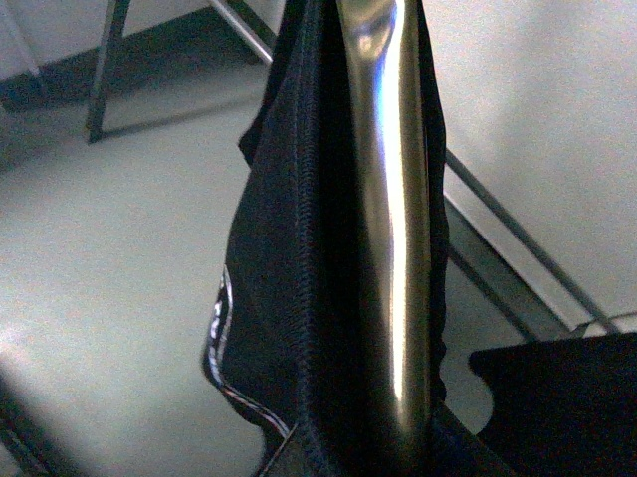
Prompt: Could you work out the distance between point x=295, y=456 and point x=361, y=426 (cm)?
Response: 2 cm

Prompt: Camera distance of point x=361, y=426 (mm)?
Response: 77 mm

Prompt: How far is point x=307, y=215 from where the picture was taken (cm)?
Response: 8 cm

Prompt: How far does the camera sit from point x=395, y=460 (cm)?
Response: 8 cm

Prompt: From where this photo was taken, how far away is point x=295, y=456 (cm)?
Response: 6 cm

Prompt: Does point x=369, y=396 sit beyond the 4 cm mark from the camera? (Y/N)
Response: Y

